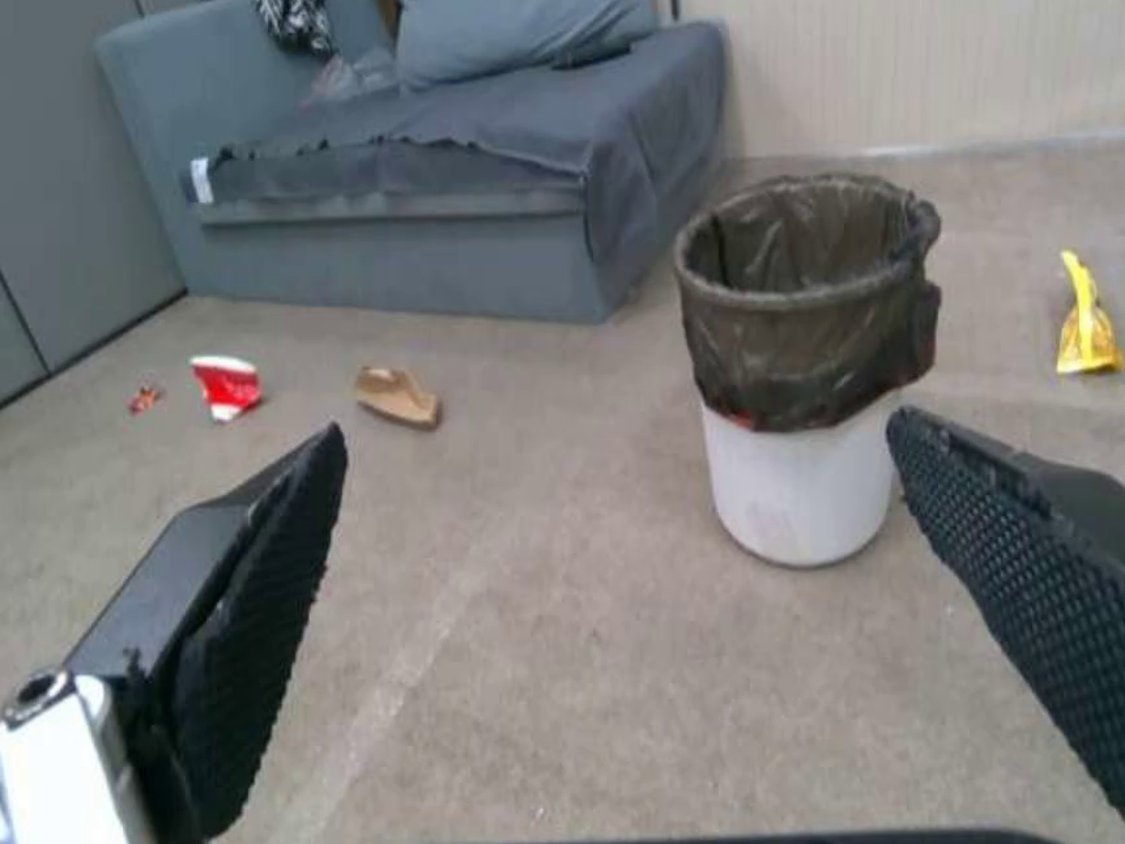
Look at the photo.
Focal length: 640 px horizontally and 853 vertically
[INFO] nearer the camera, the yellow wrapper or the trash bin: trash bin
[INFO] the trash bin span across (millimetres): 223
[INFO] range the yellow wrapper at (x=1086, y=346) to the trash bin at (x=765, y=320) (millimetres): 549
